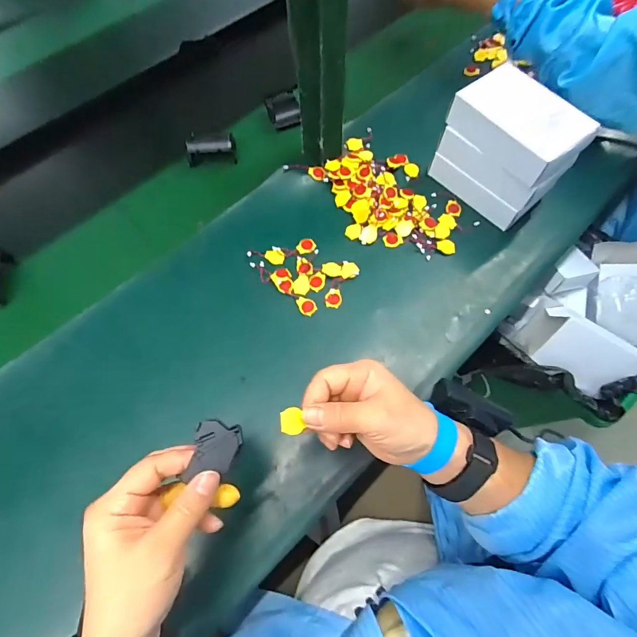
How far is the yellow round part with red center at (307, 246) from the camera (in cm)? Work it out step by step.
Opposite edges: (295, 247), (316, 247)
True size ≈ 2.8 cm
Size in pixels = 316 − 295 = 21 px
Focal length ≈ 390 px
Distance = focal length × true size ÷ size in pixels = 390 × 2.8 ÷ 21 = 52.0 cm
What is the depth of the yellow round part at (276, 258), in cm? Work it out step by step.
Opposite edges: (264, 257), (285, 257)
True size ≈ 2.7 cm
Size in pixels = 285 − 264 = 21 px
Distance = focal length × true size ÷ size in pixels = 390 × 2.7 ÷ 21 = 50.1 cm
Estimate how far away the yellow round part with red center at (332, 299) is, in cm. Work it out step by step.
Opposite edges: (333, 288), (333, 308)
True size ≈ 2.5 cm
Size in pixels = 308 − 288 = 20 px
Distance = focal length × true size ÷ size in pixels = 390 × 2.5 ÷ 20 = 48.8 cm
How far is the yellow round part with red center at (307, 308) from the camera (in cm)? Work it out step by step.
Opposite edges: (297, 306), (317, 306)
True size ≈ 2.4 cm
Size in pixels = 317 − 297 = 20 px
Distance = focal length × true size ÷ size in pixels = 390 × 2.4 ÷ 20 = 46.8 cm
